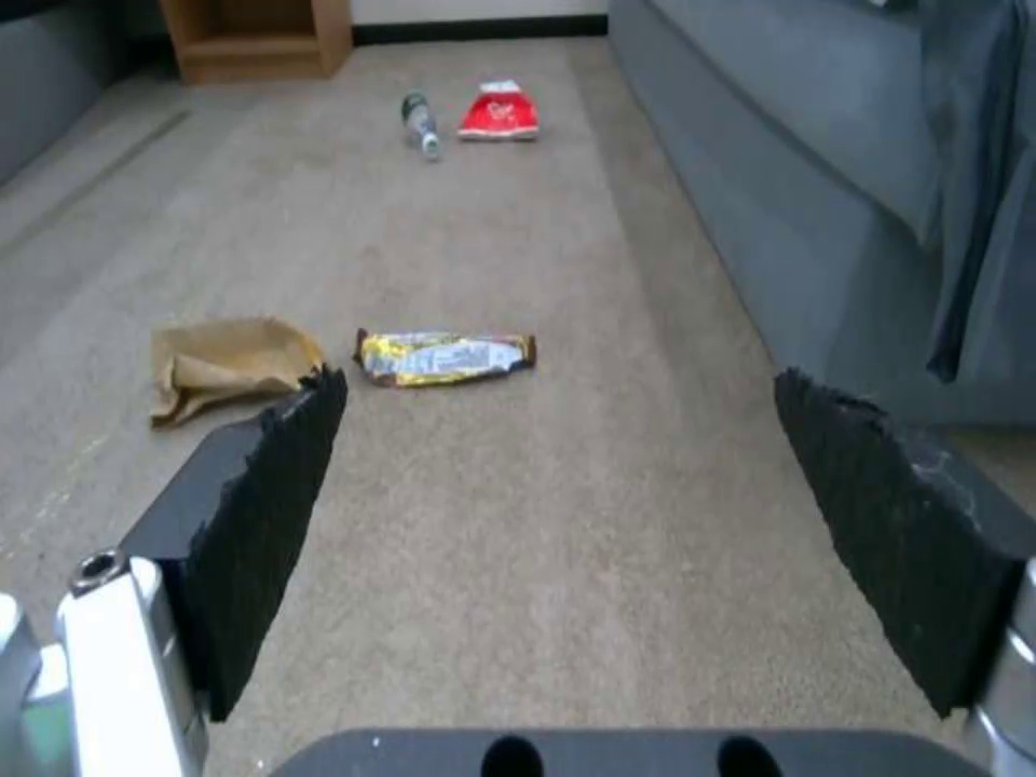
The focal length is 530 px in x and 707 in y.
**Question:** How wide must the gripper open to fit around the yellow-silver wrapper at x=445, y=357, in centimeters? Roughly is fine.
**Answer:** Probably around 6 centimeters.

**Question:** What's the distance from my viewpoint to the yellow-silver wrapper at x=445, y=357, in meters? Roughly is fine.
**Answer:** It's roughly 0.58 meters from the lens.

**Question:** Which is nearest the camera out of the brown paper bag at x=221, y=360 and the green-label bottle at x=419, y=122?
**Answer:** Going with the brown paper bag.

